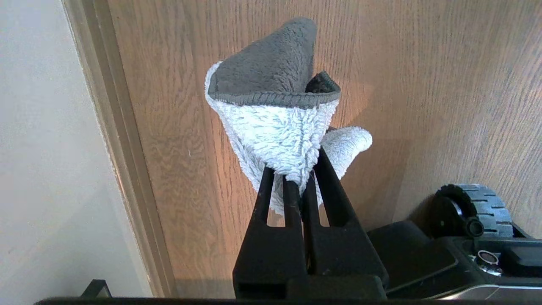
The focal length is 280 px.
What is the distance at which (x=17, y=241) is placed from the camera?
0.290 m

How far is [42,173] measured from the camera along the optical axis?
31.4cm

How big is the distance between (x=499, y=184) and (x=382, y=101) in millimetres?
304

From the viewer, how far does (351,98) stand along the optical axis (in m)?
0.465

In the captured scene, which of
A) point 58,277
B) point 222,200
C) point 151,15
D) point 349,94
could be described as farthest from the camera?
point 222,200

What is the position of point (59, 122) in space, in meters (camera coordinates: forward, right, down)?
(0.333, -0.256, -0.044)

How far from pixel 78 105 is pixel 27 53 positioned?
8.6 centimetres

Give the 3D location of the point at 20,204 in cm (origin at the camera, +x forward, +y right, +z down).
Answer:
(29.0, -26.3, 4.8)

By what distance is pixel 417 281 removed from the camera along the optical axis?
1.168ft

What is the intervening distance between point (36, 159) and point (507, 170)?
0.742m

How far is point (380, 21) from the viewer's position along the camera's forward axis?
0.408 meters

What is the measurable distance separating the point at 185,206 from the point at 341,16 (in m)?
0.448

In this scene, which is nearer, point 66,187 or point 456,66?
point 66,187

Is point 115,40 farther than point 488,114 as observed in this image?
No

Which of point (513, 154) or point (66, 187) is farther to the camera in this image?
point (513, 154)

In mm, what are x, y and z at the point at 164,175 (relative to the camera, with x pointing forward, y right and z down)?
(532, -205, 33)

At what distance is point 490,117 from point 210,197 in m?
0.532

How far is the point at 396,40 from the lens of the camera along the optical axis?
0.420 meters

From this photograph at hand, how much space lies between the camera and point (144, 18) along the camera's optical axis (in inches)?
15.93

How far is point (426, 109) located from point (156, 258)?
596mm

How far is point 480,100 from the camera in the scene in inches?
18.13

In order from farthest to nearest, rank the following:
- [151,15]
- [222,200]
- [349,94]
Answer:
1. [222,200]
2. [349,94]
3. [151,15]

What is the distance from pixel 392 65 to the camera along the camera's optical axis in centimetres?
43.8
